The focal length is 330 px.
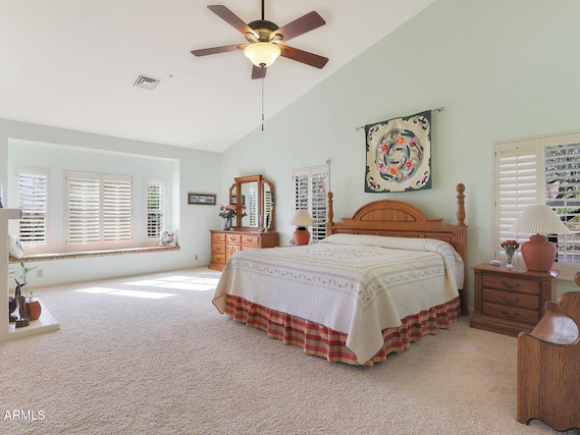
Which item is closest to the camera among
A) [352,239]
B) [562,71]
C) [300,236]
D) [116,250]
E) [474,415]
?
[474,415]

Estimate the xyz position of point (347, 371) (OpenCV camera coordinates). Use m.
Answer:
(0.43, 1.15, 2.46)

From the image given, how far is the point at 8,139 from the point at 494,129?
6733 millimetres

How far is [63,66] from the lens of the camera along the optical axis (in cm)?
408

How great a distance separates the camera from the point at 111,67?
4.22 meters

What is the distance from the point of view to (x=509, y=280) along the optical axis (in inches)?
125

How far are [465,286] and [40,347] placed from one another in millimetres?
4330

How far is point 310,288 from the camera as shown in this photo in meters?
2.80

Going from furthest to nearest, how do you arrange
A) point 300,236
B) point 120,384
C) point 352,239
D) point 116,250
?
point 116,250, point 300,236, point 352,239, point 120,384

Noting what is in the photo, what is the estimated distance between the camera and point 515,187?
3479 millimetres

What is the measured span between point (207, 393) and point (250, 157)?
5258 millimetres

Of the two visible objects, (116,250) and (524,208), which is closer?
(524,208)

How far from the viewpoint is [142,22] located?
11.8ft

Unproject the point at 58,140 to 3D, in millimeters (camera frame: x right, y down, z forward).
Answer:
(-3783, -1268, 5513)

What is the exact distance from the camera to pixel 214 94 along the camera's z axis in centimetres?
521

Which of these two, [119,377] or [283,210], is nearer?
[119,377]

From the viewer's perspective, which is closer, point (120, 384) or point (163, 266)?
point (120, 384)

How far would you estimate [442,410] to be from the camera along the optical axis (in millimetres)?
1954

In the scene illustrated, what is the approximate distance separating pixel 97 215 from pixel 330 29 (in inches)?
204

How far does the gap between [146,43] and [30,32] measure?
1.10 m

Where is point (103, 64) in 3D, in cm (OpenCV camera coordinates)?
(-230, -189, 415)

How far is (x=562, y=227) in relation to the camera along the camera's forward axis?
2.86 m

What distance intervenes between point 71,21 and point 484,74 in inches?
176
